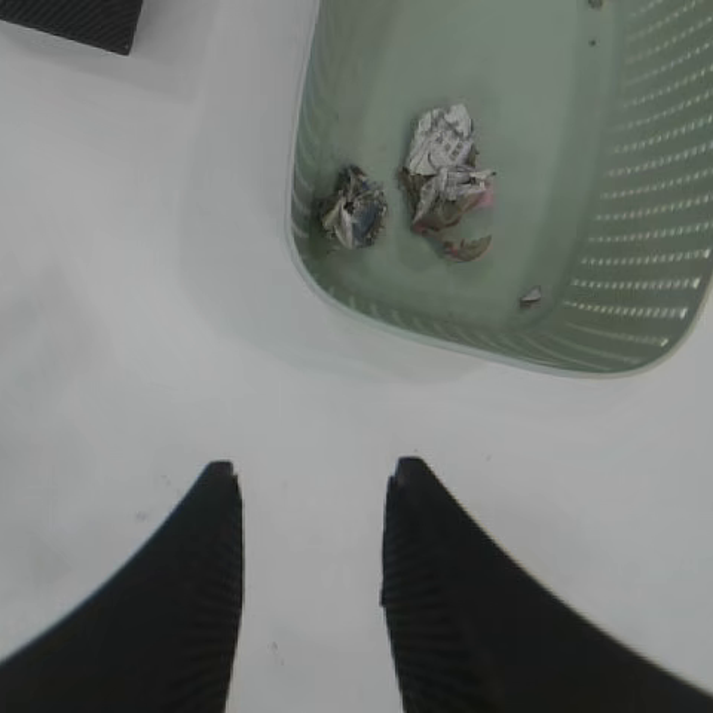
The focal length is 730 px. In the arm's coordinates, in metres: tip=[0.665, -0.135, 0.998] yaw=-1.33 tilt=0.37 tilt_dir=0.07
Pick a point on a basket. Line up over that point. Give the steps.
Basket: pixel (640, 253)
Spot straight below the gripper: (272, 357)
Error right in the picture ≈ 0.149 m
Error up in the picture ≈ 0.044 m
Picture right, in the arm's axes = (cos(yaw), sin(yaw)) = (cos(-1.33), sin(-1.33)) = (0.238, -0.971)
Picture up, in the arm's axes = (-sin(yaw), cos(yaw)) = (0.971, 0.238)
Move = error right × picture right + error up × picture up = 0.149 × (0.238, -0.971) + 0.044 × (0.971, 0.238) = (0.078, -0.134) m
New position = tip + move = (0.665, -0.135) + (0.078, -0.134) = (0.743, -0.269) m
Length of the move = √(0.078² + (-0.134)²) = 0.155 m
Lined up to begin with (within 0.02 m)? 0.155 ≥ 0.02, so no
